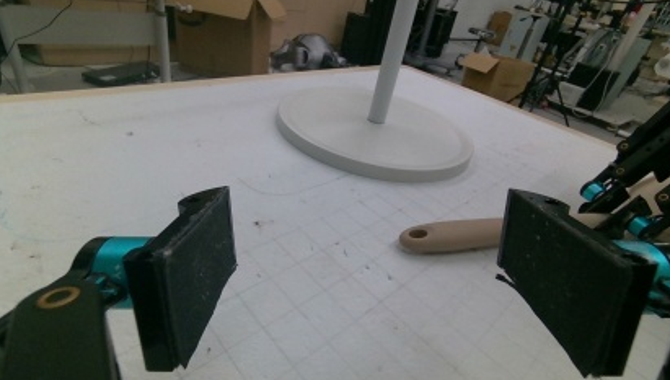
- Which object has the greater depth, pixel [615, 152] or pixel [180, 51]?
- Pixel [180, 51].
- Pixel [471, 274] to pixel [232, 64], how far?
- ~2.350 m.
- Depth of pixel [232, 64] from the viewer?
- ~2.275 m.
